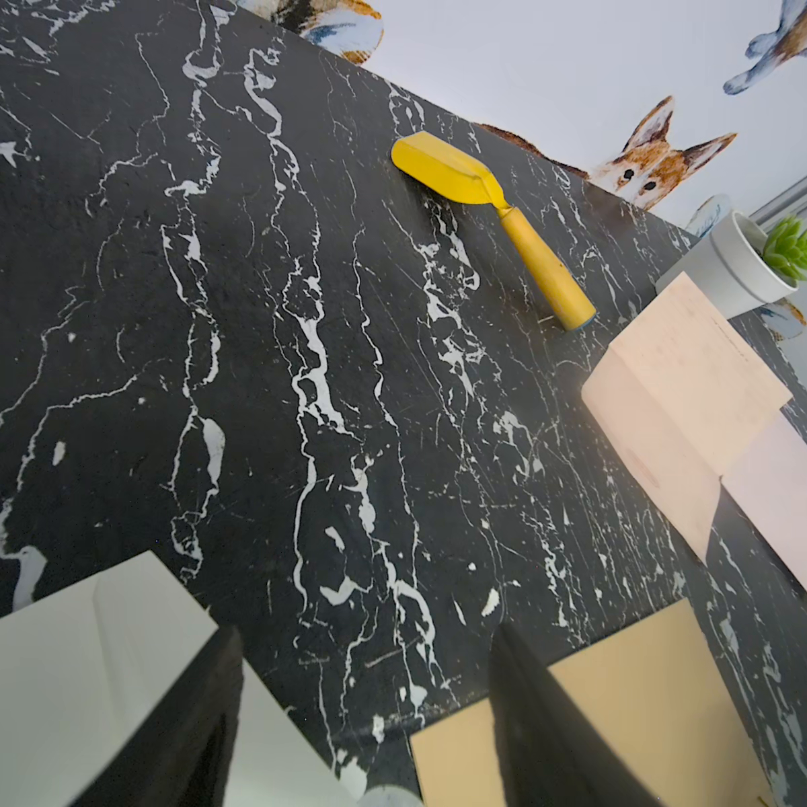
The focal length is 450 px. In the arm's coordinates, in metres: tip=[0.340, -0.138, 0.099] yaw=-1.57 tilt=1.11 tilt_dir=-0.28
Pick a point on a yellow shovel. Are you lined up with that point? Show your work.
Yellow shovel: at (451, 172)
Where the gripper would land if it went straight down: (249, 669)
Offset right in the picture ~ 0.100 m
Offset up in the picture ~ 0.303 m
Picture right, in the arm's axes = (cos(yaw), sin(yaw)) = (cos(-1.57), sin(-1.57)) = (0.001, -1.000)
Picture up, in the arm's axes = (-sin(yaw), cos(yaw)) = (1.000, 0.001)
Move = offset right * picture right + offset up * picture up = 0.100 * (0.001, -1.000) + 0.303 * (1.000, 0.001) = (0.303, -0.100) m
Target = tip + move = (0.340, -0.138) + (0.303, -0.100) = (0.643, -0.238) m
Length of the move = sqrt(0.303**2 + (-0.100)**2) = 0.319 m
Lined up (within 0.02 m)? 0.319 >= 0.02, so no
